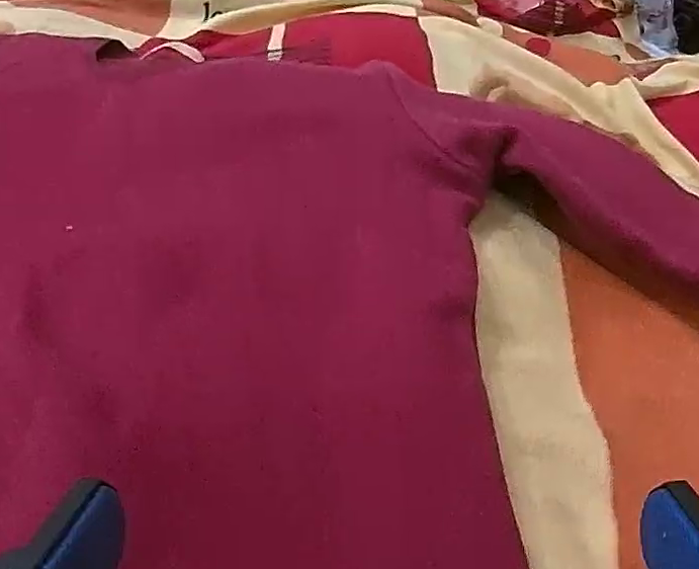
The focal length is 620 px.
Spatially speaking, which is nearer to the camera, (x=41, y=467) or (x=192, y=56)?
(x=41, y=467)

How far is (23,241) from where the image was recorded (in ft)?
0.818

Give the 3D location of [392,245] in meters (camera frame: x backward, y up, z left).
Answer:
(-0.231, 0.015, -0.016)

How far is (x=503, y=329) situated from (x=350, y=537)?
11.2 centimetres

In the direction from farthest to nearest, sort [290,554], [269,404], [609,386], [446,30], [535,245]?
[446,30], [535,245], [609,386], [269,404], [290,554]

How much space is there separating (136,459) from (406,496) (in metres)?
0.075

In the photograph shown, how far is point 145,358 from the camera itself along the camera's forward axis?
19.3cm

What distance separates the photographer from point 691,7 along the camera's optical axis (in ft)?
3.614

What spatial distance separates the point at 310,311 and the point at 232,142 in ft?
0.393

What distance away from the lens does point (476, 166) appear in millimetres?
264

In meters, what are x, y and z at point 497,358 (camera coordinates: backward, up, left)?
(-0.219, -0.027, -0.053)

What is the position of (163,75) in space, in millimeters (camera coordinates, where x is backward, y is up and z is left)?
(-345, 124, 112)

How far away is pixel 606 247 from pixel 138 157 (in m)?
0.223

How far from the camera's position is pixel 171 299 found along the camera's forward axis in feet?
0.706

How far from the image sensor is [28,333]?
0.202 meters

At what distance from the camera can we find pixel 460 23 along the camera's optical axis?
53.0cm

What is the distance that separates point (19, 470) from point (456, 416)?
12.8cm

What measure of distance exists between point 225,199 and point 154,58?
0.630 ft

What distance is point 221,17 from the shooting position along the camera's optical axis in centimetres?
53.8

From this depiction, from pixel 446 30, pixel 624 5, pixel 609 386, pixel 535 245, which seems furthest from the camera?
pixel 624 5

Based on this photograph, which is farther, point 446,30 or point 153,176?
point 446,30

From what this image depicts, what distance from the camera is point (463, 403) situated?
177 millimetres

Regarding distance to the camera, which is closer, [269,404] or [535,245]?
[269,404]
